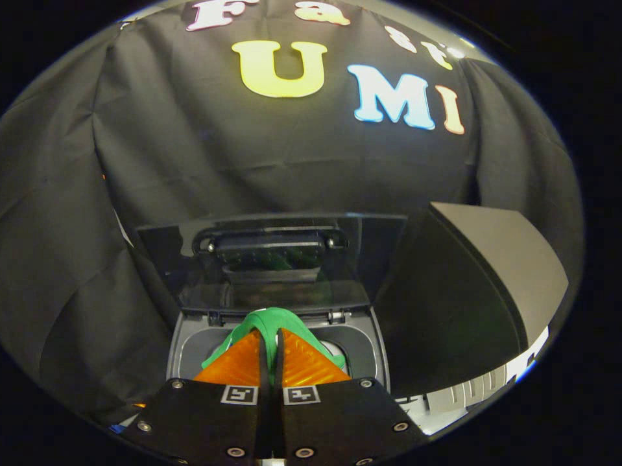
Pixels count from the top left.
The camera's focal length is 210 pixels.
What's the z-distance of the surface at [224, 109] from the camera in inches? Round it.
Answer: 20
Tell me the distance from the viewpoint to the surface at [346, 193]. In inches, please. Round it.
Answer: 31
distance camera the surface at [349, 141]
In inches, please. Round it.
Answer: 27
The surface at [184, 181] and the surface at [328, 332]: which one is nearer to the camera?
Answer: surface at [328, 332]
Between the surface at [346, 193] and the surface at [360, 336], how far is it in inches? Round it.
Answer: 24
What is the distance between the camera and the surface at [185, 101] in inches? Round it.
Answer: 17
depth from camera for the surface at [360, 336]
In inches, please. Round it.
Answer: 13
